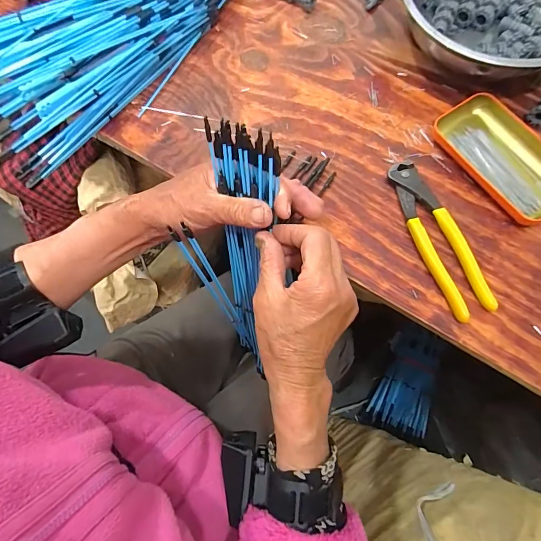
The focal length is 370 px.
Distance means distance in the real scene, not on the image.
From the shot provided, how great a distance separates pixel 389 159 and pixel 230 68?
0.225 m

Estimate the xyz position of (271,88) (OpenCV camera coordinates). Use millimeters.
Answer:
(1, -215, 443)

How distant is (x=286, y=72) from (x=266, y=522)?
45.7 cm

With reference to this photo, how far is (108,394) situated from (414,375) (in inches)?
30.95

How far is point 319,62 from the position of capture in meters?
0.458

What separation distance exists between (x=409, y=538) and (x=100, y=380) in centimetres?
41.2

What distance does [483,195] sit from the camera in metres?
0.386

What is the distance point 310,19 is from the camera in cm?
48.0

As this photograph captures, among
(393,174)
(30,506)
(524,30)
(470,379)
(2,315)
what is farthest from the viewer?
(470,379)

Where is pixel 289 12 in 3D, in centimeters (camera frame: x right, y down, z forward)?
(2.5, -33.6, 48.7)

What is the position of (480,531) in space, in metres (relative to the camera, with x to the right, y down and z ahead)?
(0.233, 0.290, 0.416)

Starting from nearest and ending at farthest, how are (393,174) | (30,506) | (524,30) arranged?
1. (30,506)
2. (393,174)
3. (524,30)

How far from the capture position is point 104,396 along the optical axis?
0.384 m

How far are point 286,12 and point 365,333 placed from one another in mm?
811

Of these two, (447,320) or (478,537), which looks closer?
(447,320)

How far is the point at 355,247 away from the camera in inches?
14.67

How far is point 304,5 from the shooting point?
483 millimetres

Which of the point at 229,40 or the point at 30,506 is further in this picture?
the point at 229,40

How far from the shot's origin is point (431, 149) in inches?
15.94

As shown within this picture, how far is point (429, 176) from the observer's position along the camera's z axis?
397 mm

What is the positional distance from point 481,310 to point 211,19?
1.523 feet

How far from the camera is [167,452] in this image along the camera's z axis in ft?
1.219

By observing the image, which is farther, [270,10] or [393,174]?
[270,10]
